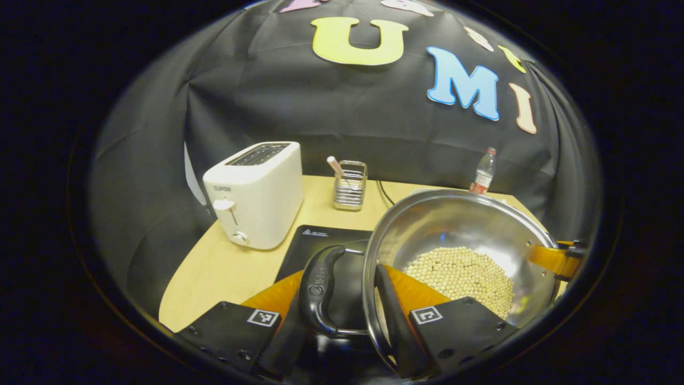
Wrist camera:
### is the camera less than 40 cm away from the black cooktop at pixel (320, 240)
yes

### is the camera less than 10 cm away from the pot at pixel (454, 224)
no

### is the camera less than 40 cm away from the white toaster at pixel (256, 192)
yes

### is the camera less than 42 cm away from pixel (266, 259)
yes

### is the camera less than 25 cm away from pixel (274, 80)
no

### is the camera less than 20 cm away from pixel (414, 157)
no

